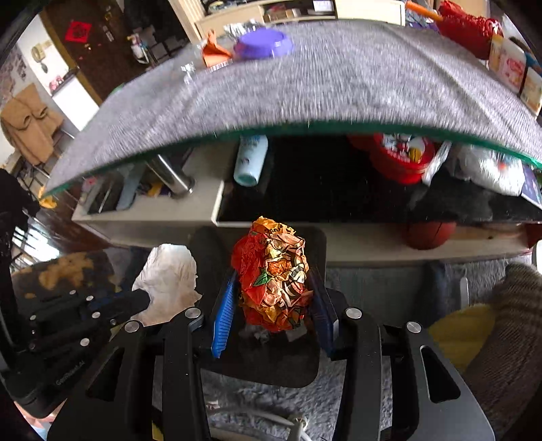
> the crumpled orange-red wrapper @ (x=273, y=271), width
1.5 inches
> Using depth, how far is the basketball @ (x=429, y=234) from the crumpled orange-red wrapper @ (x=273, y=271)?
12.5 inches
> Estimate depth: the black bin @ (x=264, y=363).
7.6 inches
> What's the spatial distance between the purple lid @ (x=264, y=44) and the red tub @ (x=400, y=156)?
8.9 inches
